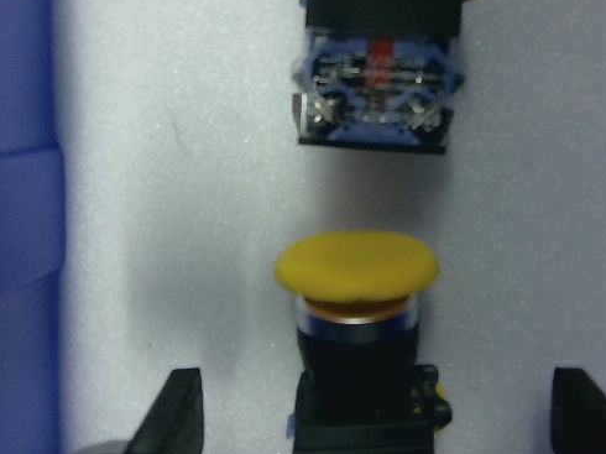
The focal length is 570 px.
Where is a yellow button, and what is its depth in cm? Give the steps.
Pixel: (353, 265)
Endpoints: (276, 266), (437, 266)
Apparent size = 437 − 276 = 161 px
Real size ≈ 4.1 cm
Depth = focal length × real size / apparent size = 570 × 4.1 / 161 = 14.5 cm
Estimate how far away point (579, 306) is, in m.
0.158
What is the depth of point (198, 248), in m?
0.158
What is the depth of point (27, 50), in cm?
14.1
